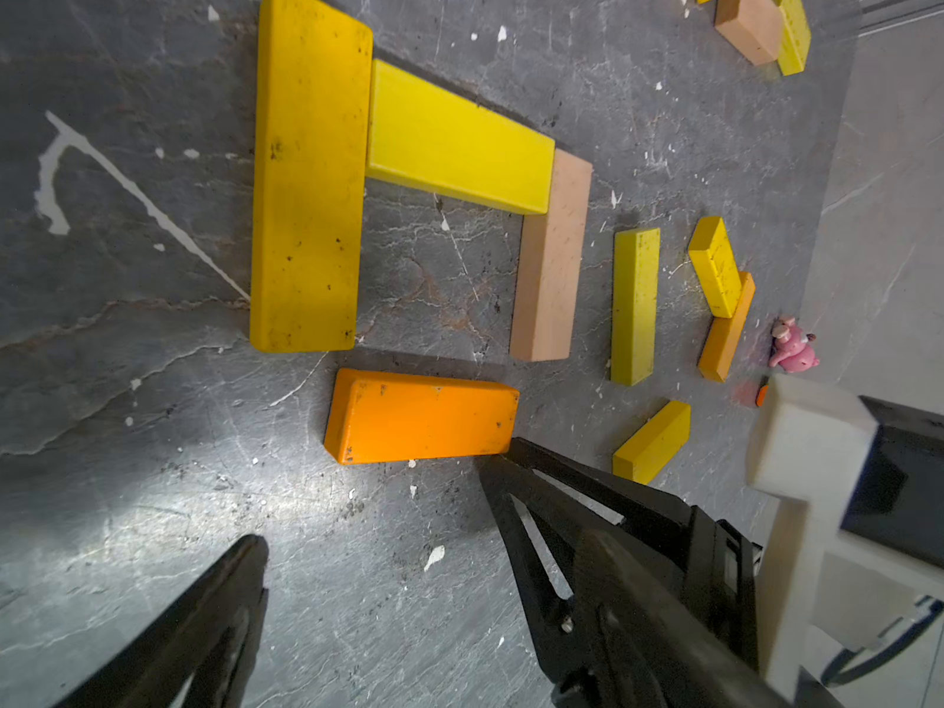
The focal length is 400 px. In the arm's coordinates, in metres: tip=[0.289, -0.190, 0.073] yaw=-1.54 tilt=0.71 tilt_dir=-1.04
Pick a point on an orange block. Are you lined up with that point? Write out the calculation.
Orange block: pixel (399, 416)
Spot straight below the gripper: (323, 468)
Offset right in the picture ≈ 0.024 m
Offset up in the picture ≈ 0.017 m
Picture right, in the arm's axes = (cos(yaw), sin(yaw)) = (cos(-1.54), sin(-1.54)) = (0.031, -1.000)
Picture up, in the arm's axes = (-sin(yaw), cos(yaw)) = (1.000, 0.031)
Move = offset right * picture right + offset up * picture up = 0.024 * (0.031, -1.000) + 0.017 * (1.000, 0.031) = (0.018, -0.023) m
New position = tip + move = (0.289, -0.190) + (0.018, -0.023) = (0.307, -0.213) m
Length of the move = sqrt(0.018^2 + (-0.023)^2) = 0.029 m
Lined up (within 0.02 m)? 0.029 >= 0.02, so no
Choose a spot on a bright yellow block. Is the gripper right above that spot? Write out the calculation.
Bright yellow block: pixel (635, 244)
Spot straight below the gripper: (323, 468)
Offset right in the picture ≈ 0.184 m
Offset up in the picture ≈ 0.080 m
Picture right, in the arm's axes = (cos(yaw), sin(yaw)) = (cos(-1.54), sin(-1.54)) = (0.031, -1.000)
Picture up, in the arm's axes = (-sin(yaw), cos(yaw)) = (1.000, 0.031)
Move = offset right * picture right + offset up * picture up = 0.184 * (0.031, -1.000) + 0.080 * (1.000, 0.031) = (0.086, -0.182) m
New position = tip + move = (0.289, -0.190) + (0.086, -0.182) = (0.375, -0.372) m
Length of the move = sqrt(0.086^2 + (-0.182)^2) = 0.201 m
Lined up (within 0.02 m)? 0.201 >= 0.02, so no
